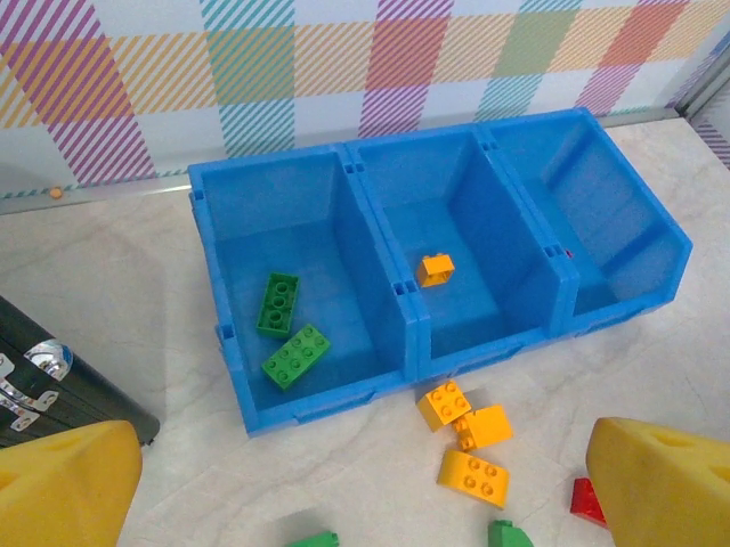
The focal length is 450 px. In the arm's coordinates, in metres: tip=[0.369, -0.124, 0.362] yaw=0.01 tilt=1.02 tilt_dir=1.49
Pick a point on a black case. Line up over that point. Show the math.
Black case: at (46, 382)
Going straight down, the gripper lands at: (303, 527)
Error right in the picture ≈ -0.135 m
Error up in the picture ≈ 0.052 m
Picture right, in the arm's axes = (cos(yaw), sin(yaw)) = (cos(0.01), sin(0.01)) = (1.000, 0.010)
Picture up, in the arm's axes = (-sin(yaw), cos(yaw)) = (-0.010, 1.000)
Move = error right × picture right + error up × picture up = -0.135 × (1.000, 0.010) + 0.052 × (-0.010, 1.000) = (-0.136, 0.051) m
New position = tip + move = (0.369, -0.124) + (-0.136, 0.051) = (0.233, -0.073) m
Length of the move = √((-0.136)² + 0.051²) = 0.145 m
Lined up before moving (within 0.02 m)? 0.145 ≥ 0.02, so no
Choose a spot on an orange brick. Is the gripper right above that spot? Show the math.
Orange brick: at (434, 270)
Going straight down, the gripper lands at: (303, 527)
Error right in the picture ≈ 0.123 m
Error up in the picture ≈ 0.243 m
Picture right, in the arm's axes = (cos(yaw), sin(yaw)) = (cos(0.01), sin(0.01)) = (1.000, 0.010)
Picture up, in the arm's axes = (-sin(yaw), cos(yaw)) = (-0.010, 1.000)
Move = error right × picture right + error up × picture up = 0.123 × (1.000, 0.010) + 0.243 × (-0.010, 1.000) = (0.121, 0.244) m
New position = tip + move = (0.369, -0.124) + (0.121, 0.244) = (0.490, 0.120) m
Length of the move = √(0.121² + 0.244²) = 0.272 m
Lined up (within 0.02 m)? 0.272 ≥ 0.02, so no
